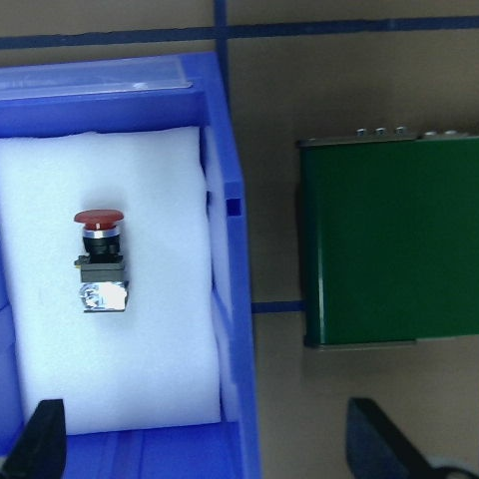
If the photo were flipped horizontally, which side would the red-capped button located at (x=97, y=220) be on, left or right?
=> Right
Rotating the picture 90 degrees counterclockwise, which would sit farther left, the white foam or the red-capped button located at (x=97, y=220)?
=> The red-capped button
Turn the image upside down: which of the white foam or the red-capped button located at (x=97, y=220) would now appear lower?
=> The red-capped button
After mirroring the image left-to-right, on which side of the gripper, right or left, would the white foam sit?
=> Right
